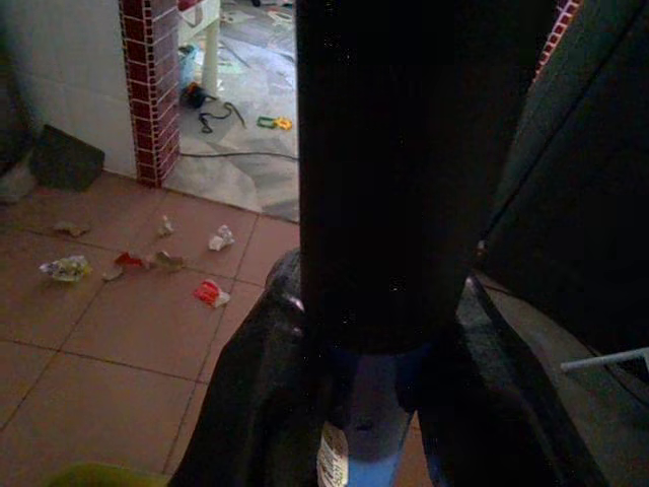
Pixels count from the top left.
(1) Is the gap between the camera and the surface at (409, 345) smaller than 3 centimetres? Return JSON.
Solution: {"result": false}
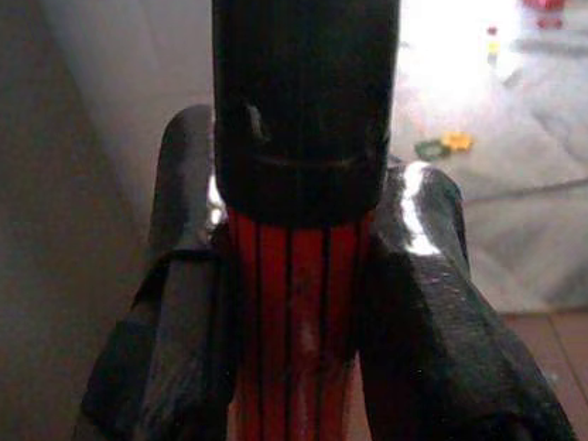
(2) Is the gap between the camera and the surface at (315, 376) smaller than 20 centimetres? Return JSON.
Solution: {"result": true}
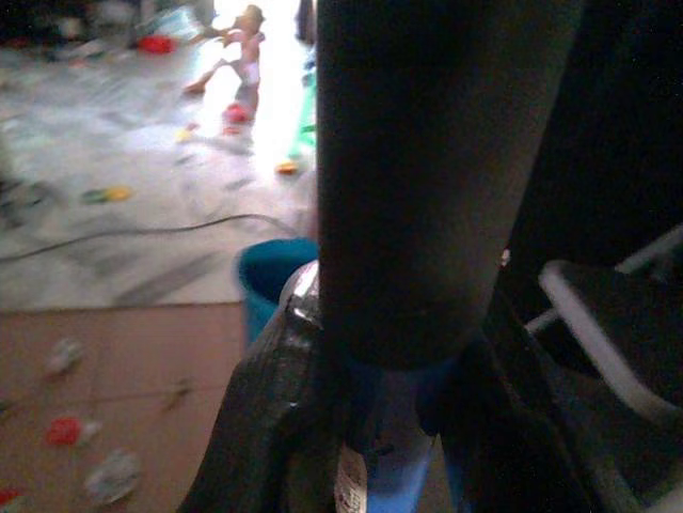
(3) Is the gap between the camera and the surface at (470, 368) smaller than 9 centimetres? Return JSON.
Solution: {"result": true}
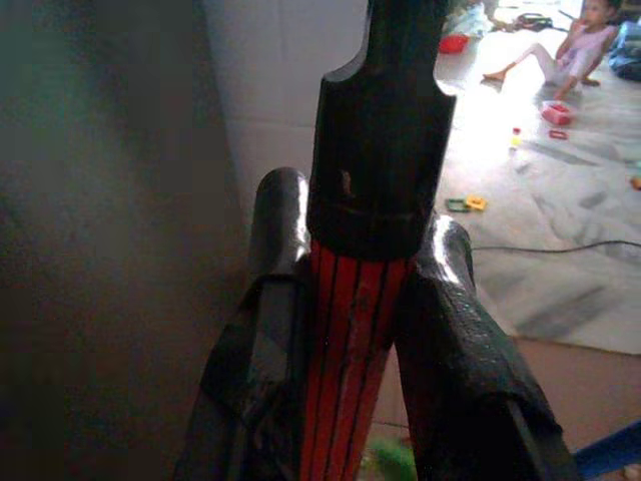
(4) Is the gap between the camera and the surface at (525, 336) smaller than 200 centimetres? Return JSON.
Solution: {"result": true}
